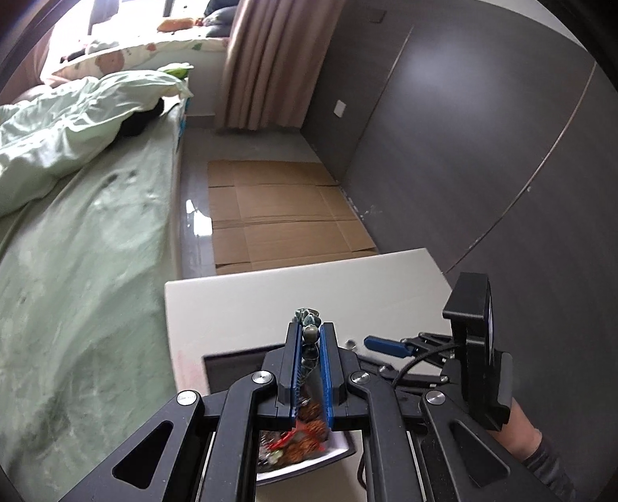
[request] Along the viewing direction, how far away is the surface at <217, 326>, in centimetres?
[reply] 24.1
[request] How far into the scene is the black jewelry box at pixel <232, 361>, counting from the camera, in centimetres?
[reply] 18.5
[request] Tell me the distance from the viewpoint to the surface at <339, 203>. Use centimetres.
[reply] 119.8
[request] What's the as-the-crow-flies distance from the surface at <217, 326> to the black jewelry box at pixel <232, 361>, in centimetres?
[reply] 6.6
